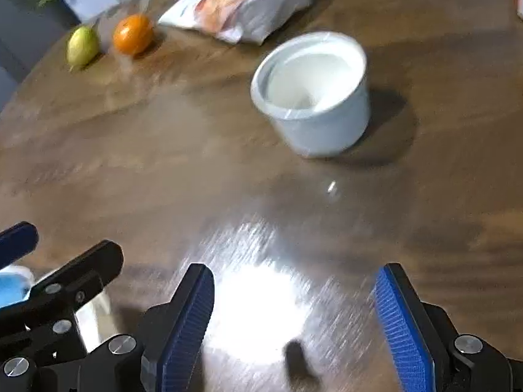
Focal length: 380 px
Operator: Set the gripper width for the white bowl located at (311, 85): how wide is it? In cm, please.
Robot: roughly 8.1 cm
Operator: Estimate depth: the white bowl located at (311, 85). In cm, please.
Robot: roughly 31.1 cm
